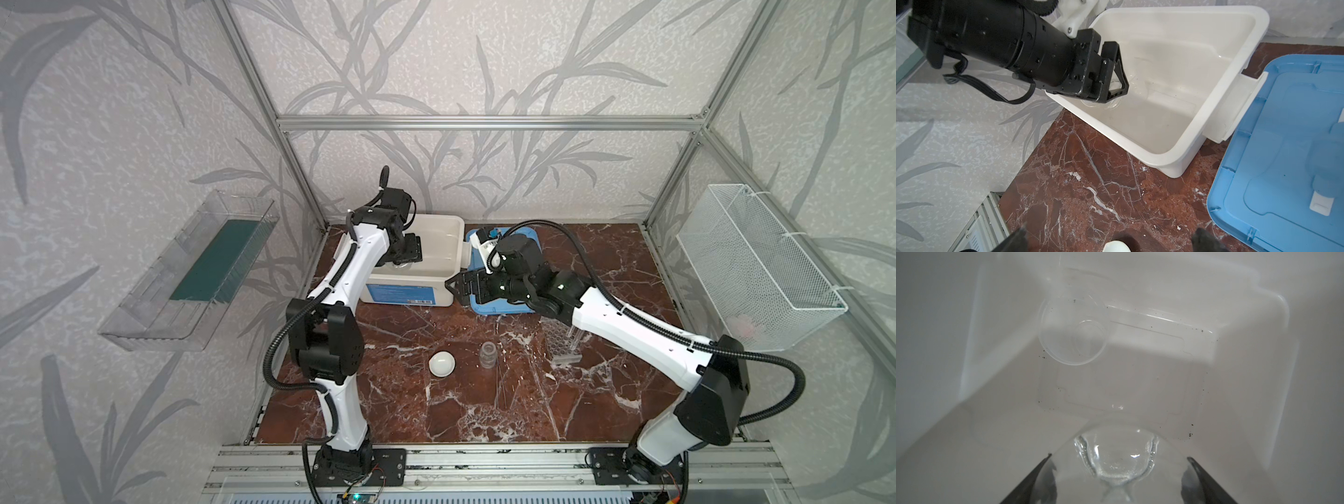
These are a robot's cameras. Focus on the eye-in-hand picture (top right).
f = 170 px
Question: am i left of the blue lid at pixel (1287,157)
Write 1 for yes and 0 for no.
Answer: 1

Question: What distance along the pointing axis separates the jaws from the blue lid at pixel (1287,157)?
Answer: Roughly 6.4 in.

